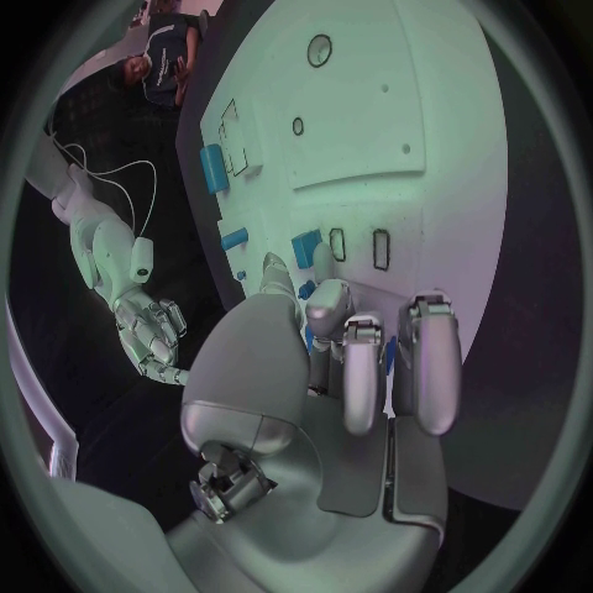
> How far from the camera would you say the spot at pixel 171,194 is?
~0.766 meters.
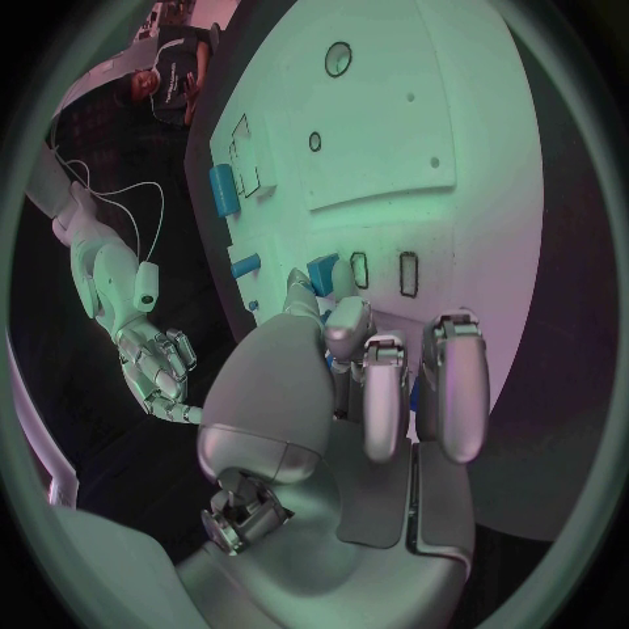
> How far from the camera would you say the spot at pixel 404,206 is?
~0.096 meters.
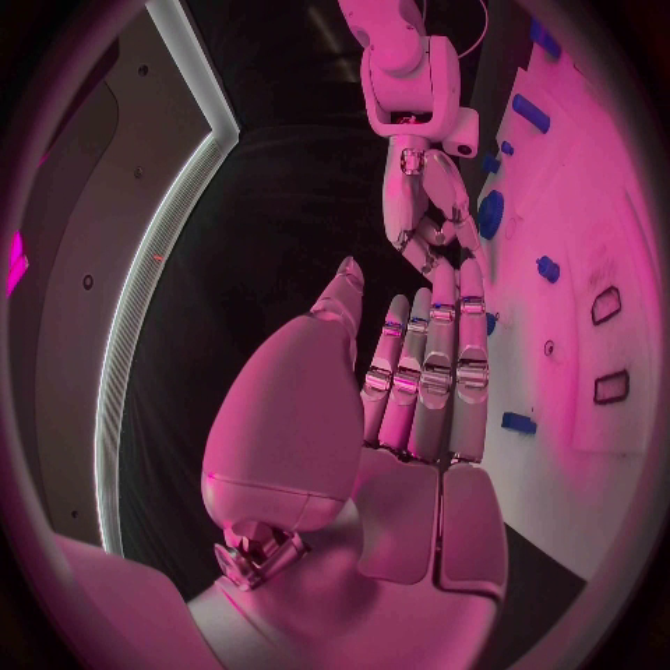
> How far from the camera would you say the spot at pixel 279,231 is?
~0.809 meters.
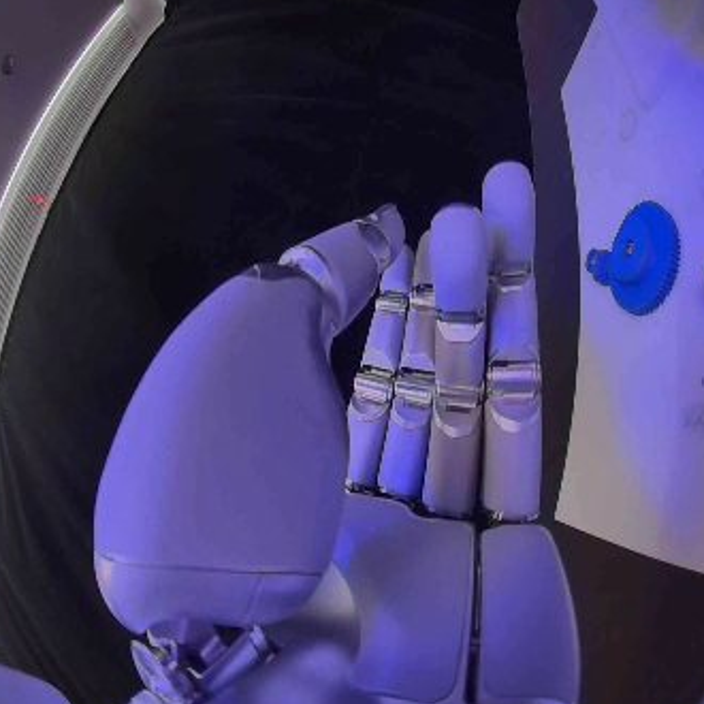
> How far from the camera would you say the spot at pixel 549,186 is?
~0.317 meters.
